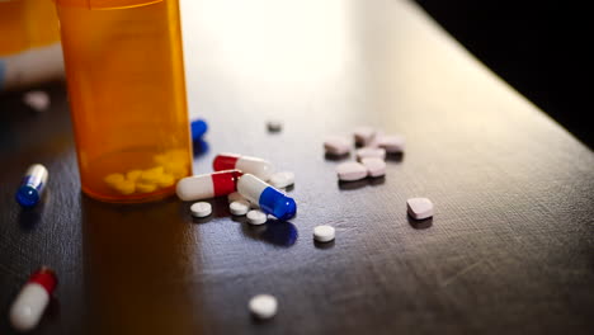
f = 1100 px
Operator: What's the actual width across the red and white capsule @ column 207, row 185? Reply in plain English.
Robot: I'd say 0.7 cm.
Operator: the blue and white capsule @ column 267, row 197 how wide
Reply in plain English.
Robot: I'd estimate 0.7 cm.
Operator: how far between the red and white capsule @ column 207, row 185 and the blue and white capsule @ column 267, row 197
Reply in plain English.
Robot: My estimate is 2.0 cm.
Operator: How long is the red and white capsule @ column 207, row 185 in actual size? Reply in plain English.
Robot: My estimate is 1.8 cm.
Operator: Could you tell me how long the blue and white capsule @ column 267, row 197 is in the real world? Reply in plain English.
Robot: I'd say 1.8 cm.
